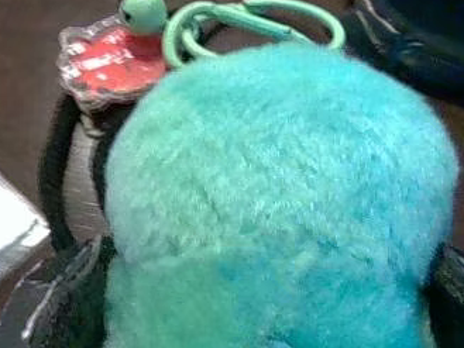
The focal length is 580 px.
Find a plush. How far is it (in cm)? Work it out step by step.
Pixel: (281, 178)
Opposite edges: (110, 273), (426, 278)
Size in pixels = √((426 − 110)² + (278 − 273)²) = 316 px
True size ≈ 4.9 cm
Depth = focal length × true size ÷ size in pixels = 580 × 4.9 ÷ 316 = 9.0 cm
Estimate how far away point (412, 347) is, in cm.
8.4
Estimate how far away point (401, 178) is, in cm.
8.4
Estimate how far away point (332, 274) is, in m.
0.079
